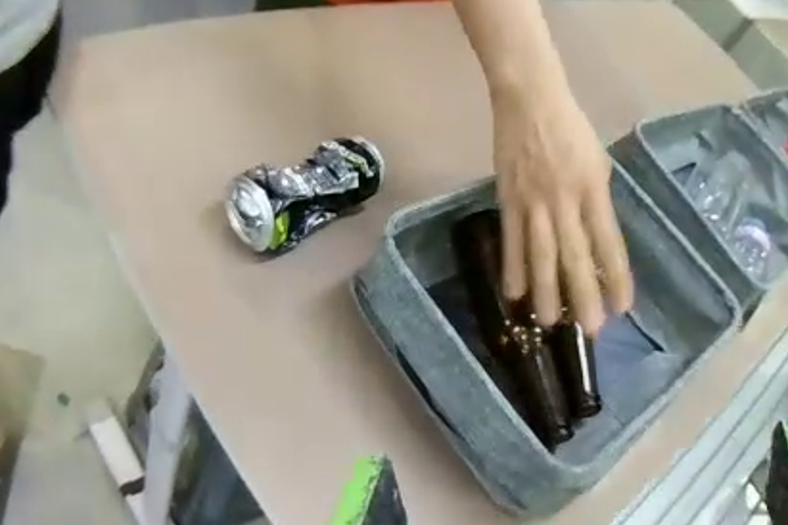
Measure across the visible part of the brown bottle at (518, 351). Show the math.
Real size ~ 19.6 cm
Edges: (467, 217), (555, 446)
Apparent size = sqrt((555 - 467)**2 + (446 - 217)**2) = 245 px
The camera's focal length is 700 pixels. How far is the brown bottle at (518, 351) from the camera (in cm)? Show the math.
Depth = focal length * real size / apparent size = 700 * 19.6 / 245 = 56.0 cm
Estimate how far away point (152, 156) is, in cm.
51.5
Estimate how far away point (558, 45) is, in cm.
94.3
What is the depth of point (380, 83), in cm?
69.9
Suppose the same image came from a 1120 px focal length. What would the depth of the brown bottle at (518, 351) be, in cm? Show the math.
Depth = focal length * real size / apparent size = 1120 * 19.6 / 245 = 89.6 cm
